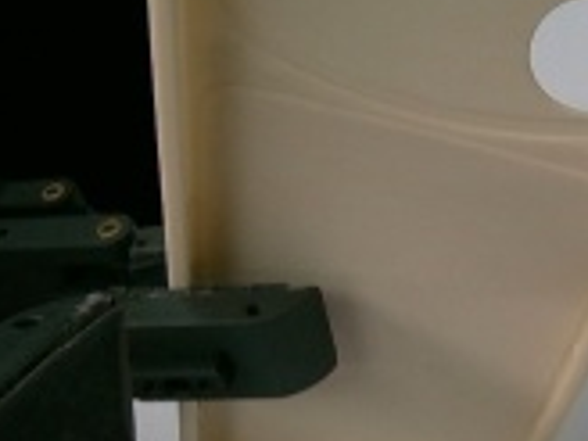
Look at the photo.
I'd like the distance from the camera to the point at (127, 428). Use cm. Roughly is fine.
The distance from the camera to the point at (127, 428) is 9 cm.
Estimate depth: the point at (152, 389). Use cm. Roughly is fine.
The point at (152, 389) lies at roughly 15 cm from the camera.
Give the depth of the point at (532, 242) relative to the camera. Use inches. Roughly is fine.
From the lens, the point at (532, 242) is about 5 in away.
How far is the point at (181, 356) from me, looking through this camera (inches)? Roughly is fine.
The distance between the lens and the point at (181, 356) is 6 in.
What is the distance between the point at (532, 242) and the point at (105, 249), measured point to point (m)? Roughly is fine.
Measured in 3D, the distance from the point at (532, 242) to the point at (105, 249) is 0.09 m.
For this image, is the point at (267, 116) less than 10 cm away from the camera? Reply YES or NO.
NO
